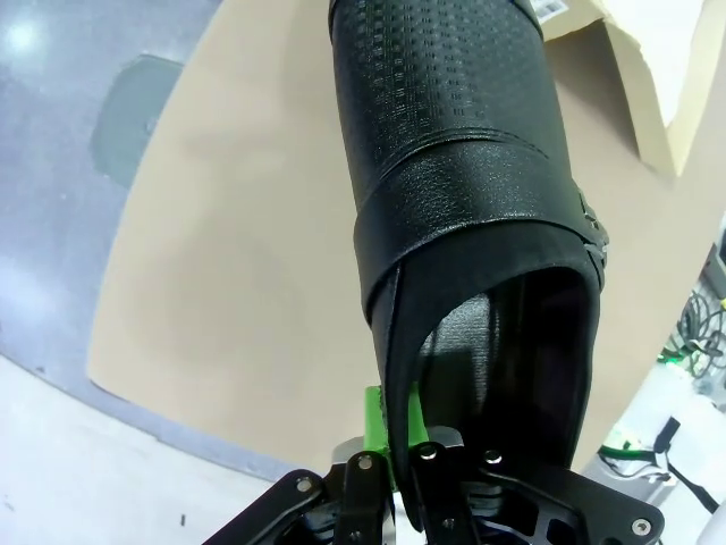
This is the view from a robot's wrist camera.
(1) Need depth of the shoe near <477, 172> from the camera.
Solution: ~9.0 centimeters.
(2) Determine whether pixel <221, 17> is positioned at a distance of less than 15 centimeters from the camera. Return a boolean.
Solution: False
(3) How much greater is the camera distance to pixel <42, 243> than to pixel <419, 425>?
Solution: ~97.6 centimeters.
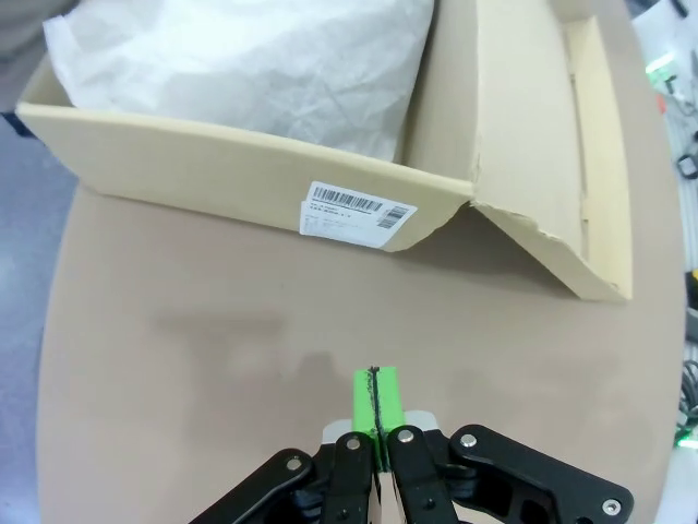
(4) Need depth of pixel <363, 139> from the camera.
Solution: ~22.6 centimeters.
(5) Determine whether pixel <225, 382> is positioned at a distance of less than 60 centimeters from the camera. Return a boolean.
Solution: True
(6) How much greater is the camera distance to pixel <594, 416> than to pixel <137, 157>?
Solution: ~12.1 centimeters.
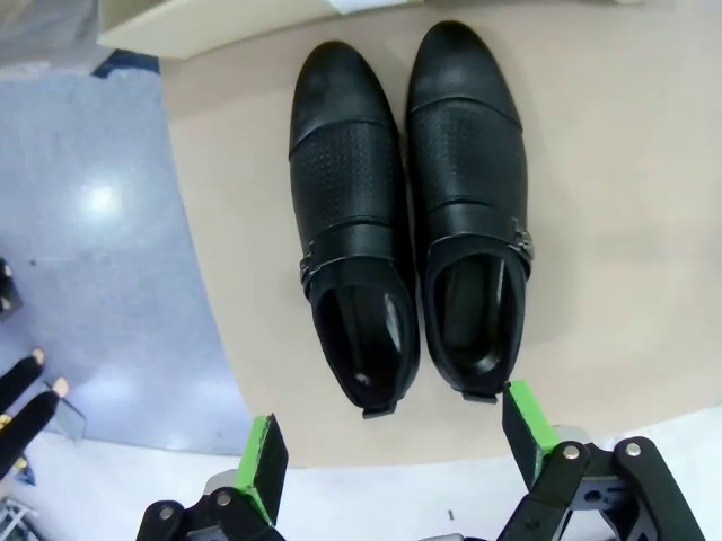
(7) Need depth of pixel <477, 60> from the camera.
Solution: ~25.5 centimeters.
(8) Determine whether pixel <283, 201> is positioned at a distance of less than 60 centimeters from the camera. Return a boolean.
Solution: True
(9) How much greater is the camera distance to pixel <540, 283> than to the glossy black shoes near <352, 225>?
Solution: ~8.4 centimeters.
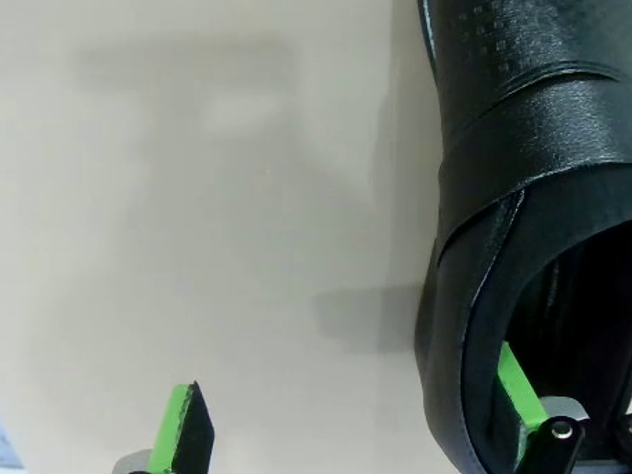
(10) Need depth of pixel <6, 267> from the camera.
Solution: ~18.3 centimeters.
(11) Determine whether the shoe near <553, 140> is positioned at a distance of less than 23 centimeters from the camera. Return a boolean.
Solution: True
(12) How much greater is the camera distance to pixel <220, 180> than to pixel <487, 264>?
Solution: ~6.9 centimeters.
